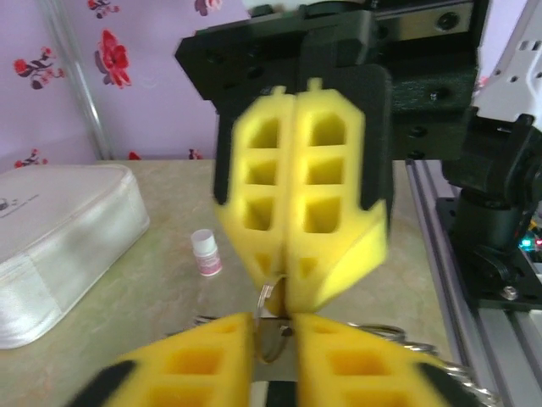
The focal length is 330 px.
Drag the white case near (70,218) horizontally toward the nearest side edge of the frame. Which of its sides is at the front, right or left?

Left

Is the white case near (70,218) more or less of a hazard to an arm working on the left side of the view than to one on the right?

More

